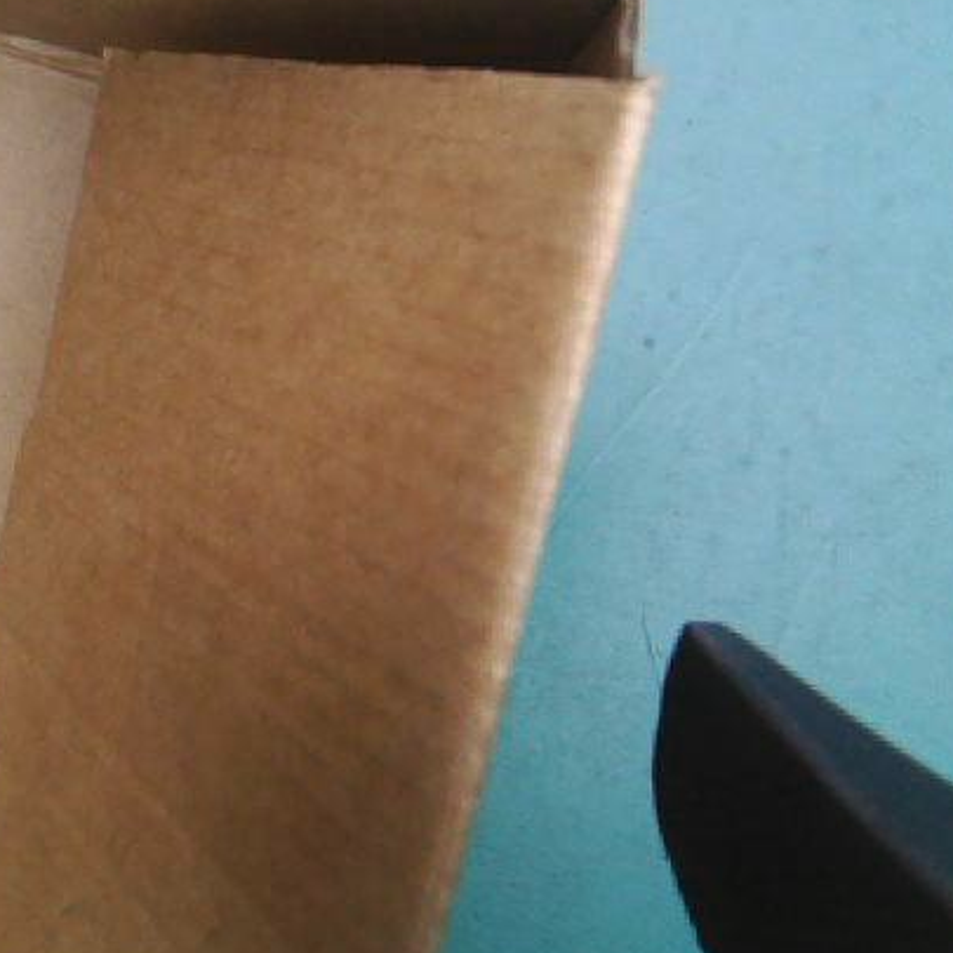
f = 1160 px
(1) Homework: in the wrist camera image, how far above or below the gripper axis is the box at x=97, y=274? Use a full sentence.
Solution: Seen from the wrist camera, the box sits off the gripper axis vertically, at 25 millimetres up.
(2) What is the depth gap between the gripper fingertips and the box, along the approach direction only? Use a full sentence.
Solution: The fingertips would draw even with the box after a forward move of 80 millimetres.
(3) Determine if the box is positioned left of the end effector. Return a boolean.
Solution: true
